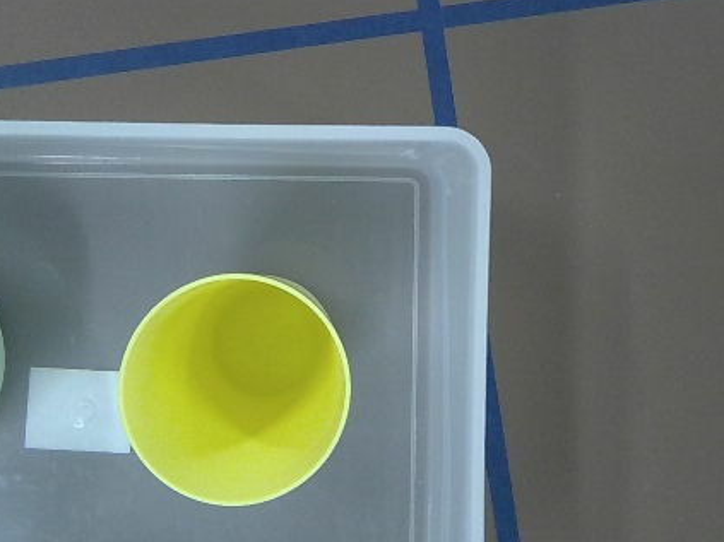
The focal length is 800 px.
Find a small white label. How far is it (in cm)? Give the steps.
Pixel: (71, 402)
Endpoints: (76, 450), (80, 370)
Size in pixels = √((80 - 76)² + (450 - 370)²) = 80 px
Real size ≈ 3.5 cm
Distance from the camera = focal length × real size / size in pixels = 800 × 3.5 / 80 = 35.0 cm
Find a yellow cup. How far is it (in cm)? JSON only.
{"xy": [235, 373], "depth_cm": 34.0}
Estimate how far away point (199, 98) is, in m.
0.35
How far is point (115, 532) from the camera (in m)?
0.34
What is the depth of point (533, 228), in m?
0.35
